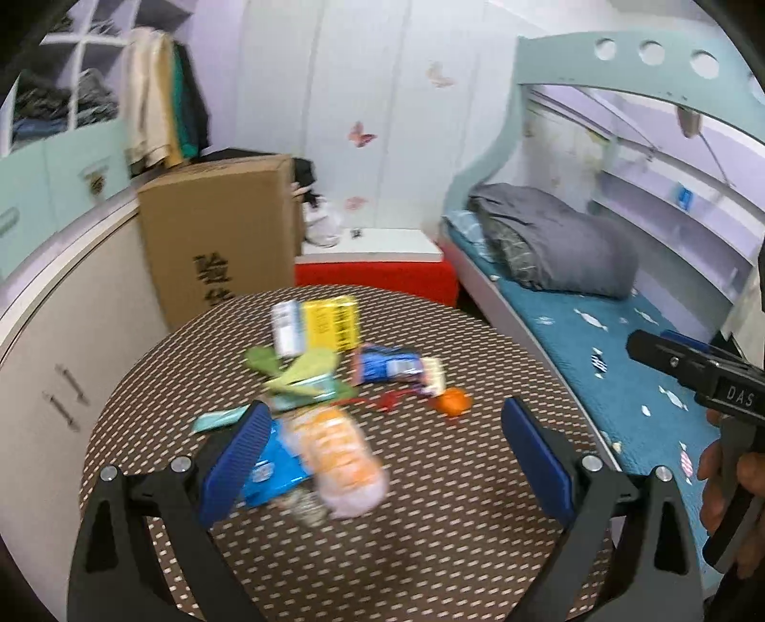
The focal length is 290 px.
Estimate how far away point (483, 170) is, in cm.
137.6
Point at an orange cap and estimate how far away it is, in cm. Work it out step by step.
Pixel: (453, 401)
Endpoints: (442, 392), (463, 413)
Size in the image = √((463 - 442)² + (413 - 392)²) = 30 px
Real size ≈ 3.0 cm
Distance from the camera = focal length · real size / size in the image = 290 · 3.0 / 30 = 29.0 cm
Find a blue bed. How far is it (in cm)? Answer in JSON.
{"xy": [598, 345], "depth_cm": 86.7}
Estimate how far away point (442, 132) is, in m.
1.242
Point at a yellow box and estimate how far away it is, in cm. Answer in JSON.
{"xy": [333, 323], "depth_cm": 33.0}
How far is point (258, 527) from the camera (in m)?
0.170
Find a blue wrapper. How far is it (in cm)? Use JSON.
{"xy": [270, 472], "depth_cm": 18.3}
